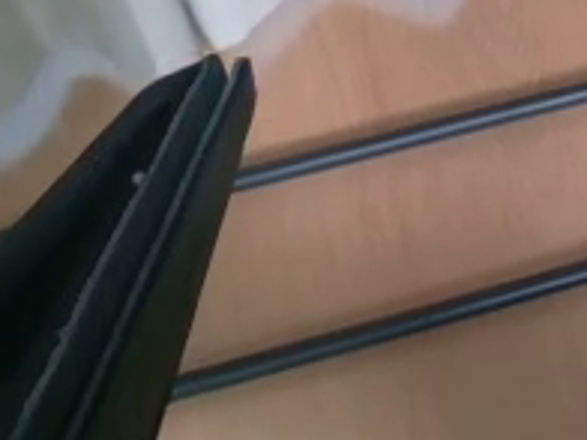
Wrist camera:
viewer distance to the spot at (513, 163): 863 mm
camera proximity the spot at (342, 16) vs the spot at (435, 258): the spot at (435, 258)
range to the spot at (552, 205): 836 mm
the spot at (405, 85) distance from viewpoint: 924 mm
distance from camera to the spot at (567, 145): 861 mm
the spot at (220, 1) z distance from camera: 867 mm
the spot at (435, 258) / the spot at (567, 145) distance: 162 mm
